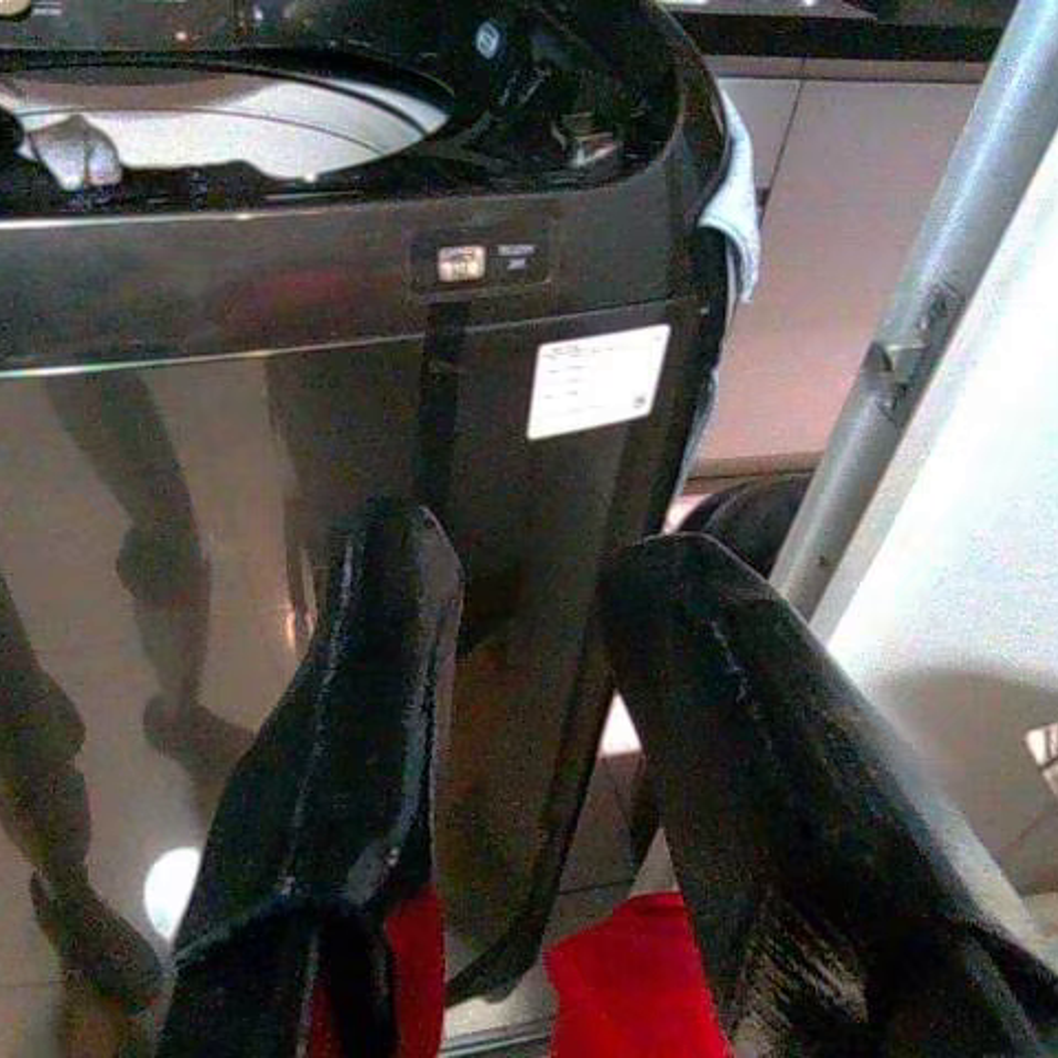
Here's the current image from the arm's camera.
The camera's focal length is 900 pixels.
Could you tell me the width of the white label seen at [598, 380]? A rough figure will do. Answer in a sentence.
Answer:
The white label seen at [598, 380] has a width of 57 mm.
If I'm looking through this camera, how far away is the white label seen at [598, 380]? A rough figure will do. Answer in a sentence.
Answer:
From where the picture was taken, the white label seen at [598, 380] is about 371 mm away.
